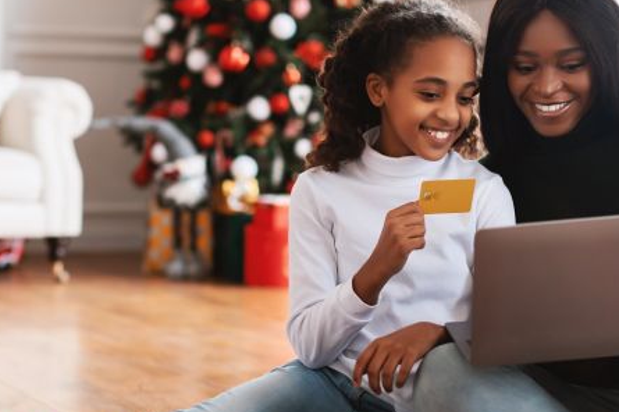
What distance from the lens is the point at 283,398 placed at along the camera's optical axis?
188 centimetres

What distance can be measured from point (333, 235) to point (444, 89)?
0.24 m

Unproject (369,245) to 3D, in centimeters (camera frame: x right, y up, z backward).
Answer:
(8, -5, -190)

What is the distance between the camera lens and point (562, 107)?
1.86 meters

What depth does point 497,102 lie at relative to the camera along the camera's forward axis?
193cm

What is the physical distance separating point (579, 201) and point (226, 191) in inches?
130

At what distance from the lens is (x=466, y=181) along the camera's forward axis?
5.35 ft

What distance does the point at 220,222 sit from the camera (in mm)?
5211

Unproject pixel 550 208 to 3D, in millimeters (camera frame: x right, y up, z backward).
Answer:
(315, -3, -1894)

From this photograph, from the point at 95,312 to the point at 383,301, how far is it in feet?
7.81

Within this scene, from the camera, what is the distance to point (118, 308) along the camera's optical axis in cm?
425

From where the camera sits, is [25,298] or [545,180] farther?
[25,298]

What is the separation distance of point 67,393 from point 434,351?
4.10 ft

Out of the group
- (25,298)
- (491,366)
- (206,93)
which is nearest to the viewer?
(491,366)

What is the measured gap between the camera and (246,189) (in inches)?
200

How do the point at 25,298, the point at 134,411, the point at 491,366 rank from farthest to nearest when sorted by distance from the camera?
the point at 25,298 → the point at 134,411 → the point at 491,366

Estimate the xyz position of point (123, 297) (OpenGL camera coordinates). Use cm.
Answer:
(-57, -28, -453)

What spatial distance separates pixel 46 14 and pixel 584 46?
14.4 feet

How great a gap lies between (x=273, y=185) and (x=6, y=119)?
0.95 meters

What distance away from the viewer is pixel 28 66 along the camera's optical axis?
5.94 meters

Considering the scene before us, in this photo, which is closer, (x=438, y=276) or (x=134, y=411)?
(x=438, y=276)

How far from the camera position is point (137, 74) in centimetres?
609
